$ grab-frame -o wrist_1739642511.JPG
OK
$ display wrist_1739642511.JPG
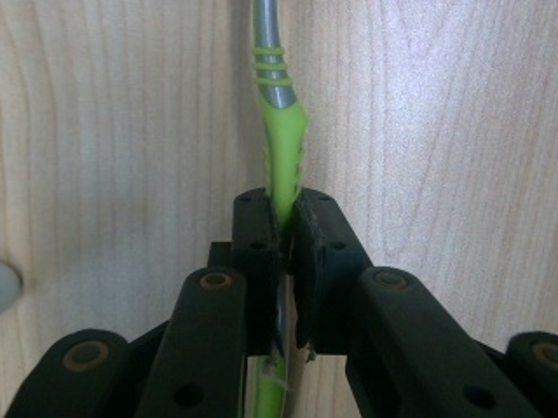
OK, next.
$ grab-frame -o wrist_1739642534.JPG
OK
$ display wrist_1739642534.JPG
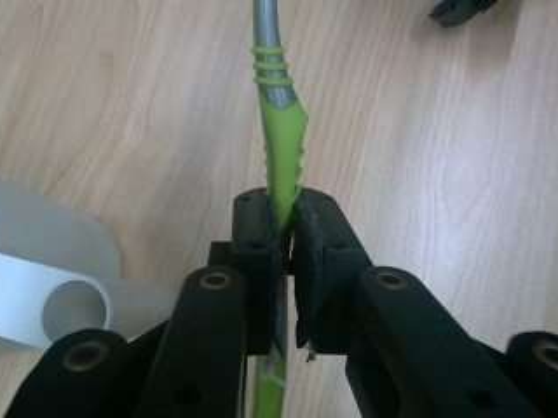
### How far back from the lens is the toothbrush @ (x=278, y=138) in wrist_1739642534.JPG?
About 0.093 metres

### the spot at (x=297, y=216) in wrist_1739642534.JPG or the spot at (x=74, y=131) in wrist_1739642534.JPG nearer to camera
The spot at (x=297, y=216) in wrist_1739642534.JPG

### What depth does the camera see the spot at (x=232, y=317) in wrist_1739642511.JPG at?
About 0.064 metres

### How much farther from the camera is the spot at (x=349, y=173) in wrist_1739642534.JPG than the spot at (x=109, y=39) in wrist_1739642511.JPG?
0.100 metres

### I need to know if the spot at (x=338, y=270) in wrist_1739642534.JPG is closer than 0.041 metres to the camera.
Nope

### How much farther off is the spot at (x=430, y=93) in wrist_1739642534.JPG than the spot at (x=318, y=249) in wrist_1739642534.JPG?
About 0.135 metres

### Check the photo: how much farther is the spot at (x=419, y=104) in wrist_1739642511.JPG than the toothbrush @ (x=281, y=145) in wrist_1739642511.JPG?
About 0.025 metres

